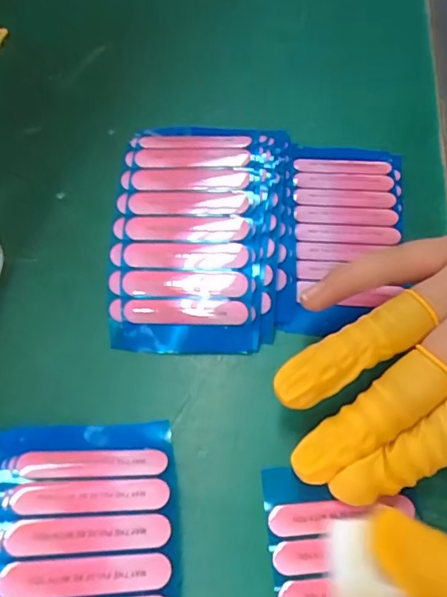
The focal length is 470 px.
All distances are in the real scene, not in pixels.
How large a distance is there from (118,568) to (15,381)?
0.091 metres

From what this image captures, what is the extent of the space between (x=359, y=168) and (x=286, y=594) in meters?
0.199

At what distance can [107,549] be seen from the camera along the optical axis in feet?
0.496

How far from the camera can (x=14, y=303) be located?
0.222 metres

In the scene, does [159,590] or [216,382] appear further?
[216,382]

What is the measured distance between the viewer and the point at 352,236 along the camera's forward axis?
0.227 meters

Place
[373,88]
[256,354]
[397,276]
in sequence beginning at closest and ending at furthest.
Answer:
[397,276], [256,354], [373,88]

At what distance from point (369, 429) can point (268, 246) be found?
0.275 feet

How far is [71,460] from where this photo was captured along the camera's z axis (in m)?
0.167

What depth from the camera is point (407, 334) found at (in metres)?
0.164

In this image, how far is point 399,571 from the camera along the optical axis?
0.137 meters

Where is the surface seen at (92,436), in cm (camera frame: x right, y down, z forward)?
(-4.9, 5.2, 17.7)

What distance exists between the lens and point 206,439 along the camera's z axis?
0.185 meters

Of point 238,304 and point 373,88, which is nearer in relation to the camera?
point 238,304

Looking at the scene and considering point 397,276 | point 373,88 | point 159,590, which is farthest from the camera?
point 373,88

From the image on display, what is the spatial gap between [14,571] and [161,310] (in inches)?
3.99

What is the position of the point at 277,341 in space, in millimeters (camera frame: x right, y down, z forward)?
(23, 19, 206)

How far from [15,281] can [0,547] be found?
124mm

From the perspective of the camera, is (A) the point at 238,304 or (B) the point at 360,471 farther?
(A) the point at 238,304

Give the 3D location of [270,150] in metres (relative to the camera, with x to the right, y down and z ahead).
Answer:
(0.021, -0.067, 0.214)

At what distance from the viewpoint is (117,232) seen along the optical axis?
200 mm

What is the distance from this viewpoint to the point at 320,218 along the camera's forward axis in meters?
0.235
